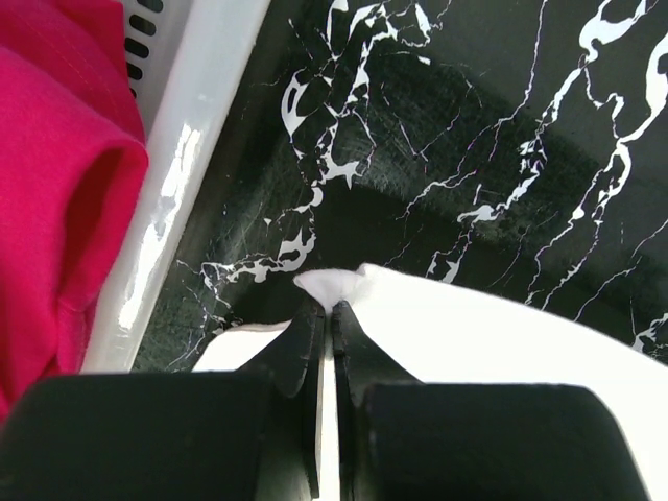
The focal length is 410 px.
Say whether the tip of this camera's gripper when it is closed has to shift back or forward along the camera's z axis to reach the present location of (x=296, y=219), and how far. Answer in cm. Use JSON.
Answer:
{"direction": "forward", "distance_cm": 6.6}

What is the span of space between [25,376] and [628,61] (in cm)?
27.4

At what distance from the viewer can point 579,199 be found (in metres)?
0.226

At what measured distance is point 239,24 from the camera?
3.50 inches

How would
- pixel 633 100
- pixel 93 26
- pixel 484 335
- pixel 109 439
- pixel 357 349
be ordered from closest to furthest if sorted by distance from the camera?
pixel 109 439
pixel 357 349
pixel 93 26
pixel 633 100
pixel 484 335

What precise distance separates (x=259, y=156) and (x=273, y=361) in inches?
5.36

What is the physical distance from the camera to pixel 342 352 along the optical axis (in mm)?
93

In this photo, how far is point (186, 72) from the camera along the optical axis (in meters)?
0.089

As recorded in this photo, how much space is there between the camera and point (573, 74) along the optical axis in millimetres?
198

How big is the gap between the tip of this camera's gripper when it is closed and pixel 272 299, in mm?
90

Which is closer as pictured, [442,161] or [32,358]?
[32,358]

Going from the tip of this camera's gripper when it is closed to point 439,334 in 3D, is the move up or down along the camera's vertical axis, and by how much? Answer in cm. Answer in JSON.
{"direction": "down", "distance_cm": 2.8}

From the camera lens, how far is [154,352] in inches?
9.41

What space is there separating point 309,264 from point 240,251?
0.038 m

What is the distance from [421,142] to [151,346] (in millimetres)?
190

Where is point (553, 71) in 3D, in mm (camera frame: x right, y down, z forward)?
(107, -90, 197)

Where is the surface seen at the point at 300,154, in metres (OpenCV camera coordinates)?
(-0.018, -0.049, 0.201)

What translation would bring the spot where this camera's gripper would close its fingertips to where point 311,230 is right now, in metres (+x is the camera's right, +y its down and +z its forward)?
(-0.011, -0.032, 0.069)

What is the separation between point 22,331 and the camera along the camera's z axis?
0.330 ft

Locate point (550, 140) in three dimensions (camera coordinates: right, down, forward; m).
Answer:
(0.112, -0.060, 0.211)

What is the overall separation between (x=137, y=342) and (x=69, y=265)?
3.0cm

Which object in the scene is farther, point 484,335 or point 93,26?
point 484,335

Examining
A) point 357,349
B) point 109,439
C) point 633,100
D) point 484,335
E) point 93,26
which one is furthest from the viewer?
point 484,335

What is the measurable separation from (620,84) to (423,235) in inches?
4.86

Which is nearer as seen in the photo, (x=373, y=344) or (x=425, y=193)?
(x=373, y=344)

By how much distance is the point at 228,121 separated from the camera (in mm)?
192

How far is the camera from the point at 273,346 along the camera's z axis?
0.313 feet
